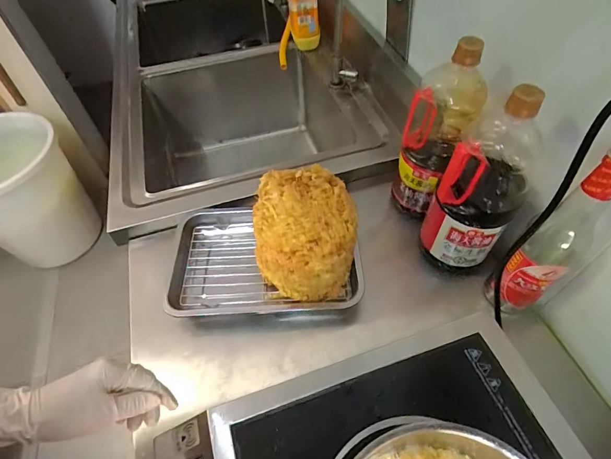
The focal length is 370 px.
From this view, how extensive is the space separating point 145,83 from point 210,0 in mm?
530

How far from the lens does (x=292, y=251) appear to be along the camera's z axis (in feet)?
1.548

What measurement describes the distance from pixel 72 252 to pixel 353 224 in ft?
4.807

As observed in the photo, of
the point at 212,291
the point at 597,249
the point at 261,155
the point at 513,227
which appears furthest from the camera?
the point at 261,155

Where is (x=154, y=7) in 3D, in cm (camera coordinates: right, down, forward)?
(-62.0, -90.9, 150.5)

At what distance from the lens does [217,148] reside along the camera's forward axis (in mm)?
1245

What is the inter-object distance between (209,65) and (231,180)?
559mm

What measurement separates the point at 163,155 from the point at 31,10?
1.624m

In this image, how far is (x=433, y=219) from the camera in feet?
1.869

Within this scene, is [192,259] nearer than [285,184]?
No

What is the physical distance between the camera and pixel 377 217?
90.2 cm

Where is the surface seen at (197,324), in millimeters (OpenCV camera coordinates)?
(-174, 153, 593)

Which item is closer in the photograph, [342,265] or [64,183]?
[342,265]

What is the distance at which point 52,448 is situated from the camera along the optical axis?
105.7cm

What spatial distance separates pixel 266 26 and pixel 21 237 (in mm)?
1240

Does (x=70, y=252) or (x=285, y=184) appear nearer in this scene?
(x=285, y=184)

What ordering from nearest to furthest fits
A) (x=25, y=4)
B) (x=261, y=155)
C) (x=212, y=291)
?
1. (x=212, y=291)
2. (x=261, y=155)
3. (x=25, y=4)

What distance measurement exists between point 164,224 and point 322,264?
0.357 m

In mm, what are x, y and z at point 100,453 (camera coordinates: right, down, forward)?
(-611, 665, 1092)

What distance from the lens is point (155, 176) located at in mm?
1384

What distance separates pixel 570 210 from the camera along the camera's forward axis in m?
0.422

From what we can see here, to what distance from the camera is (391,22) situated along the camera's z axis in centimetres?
78.5

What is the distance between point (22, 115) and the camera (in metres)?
1.481
